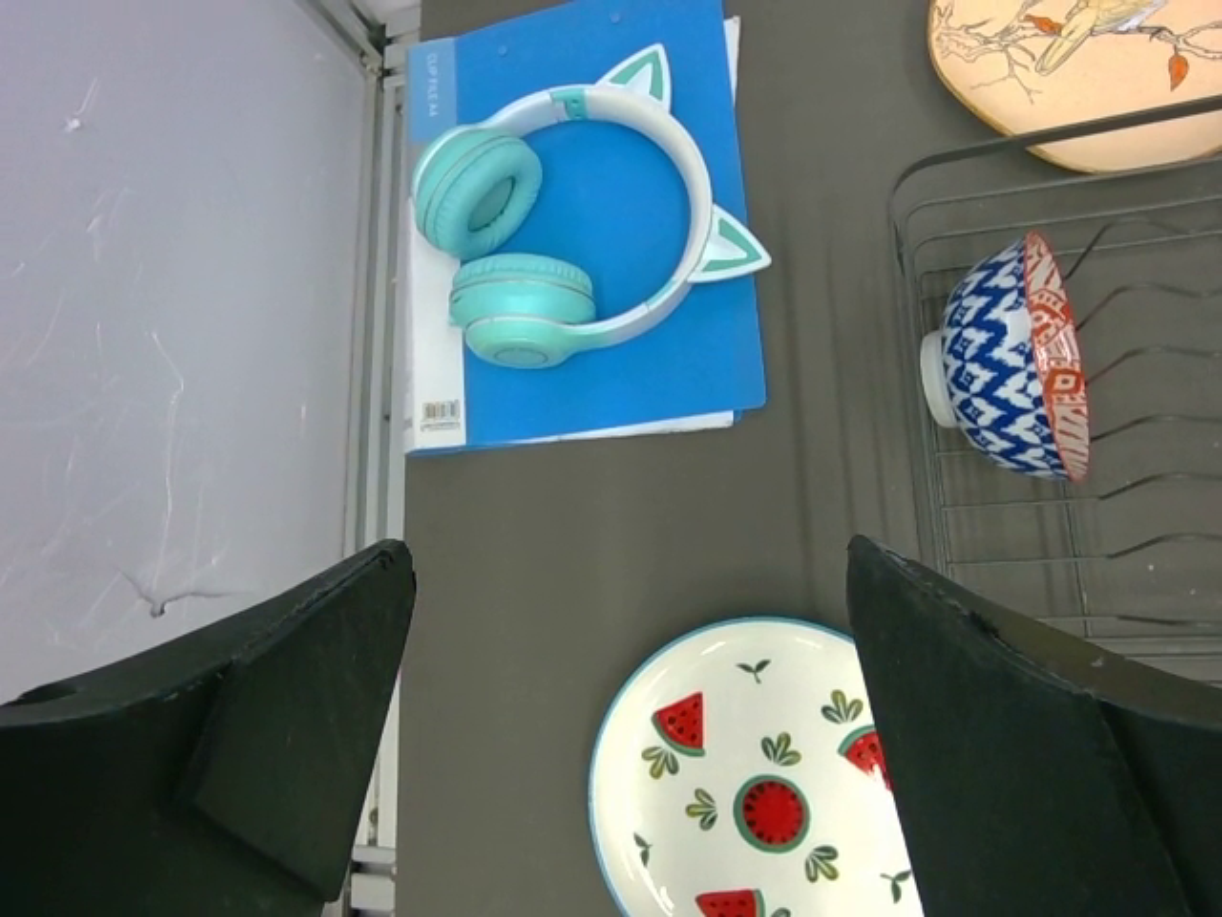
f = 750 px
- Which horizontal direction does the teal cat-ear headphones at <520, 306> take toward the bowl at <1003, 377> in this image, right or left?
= right
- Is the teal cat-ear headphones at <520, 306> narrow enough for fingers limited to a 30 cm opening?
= yes
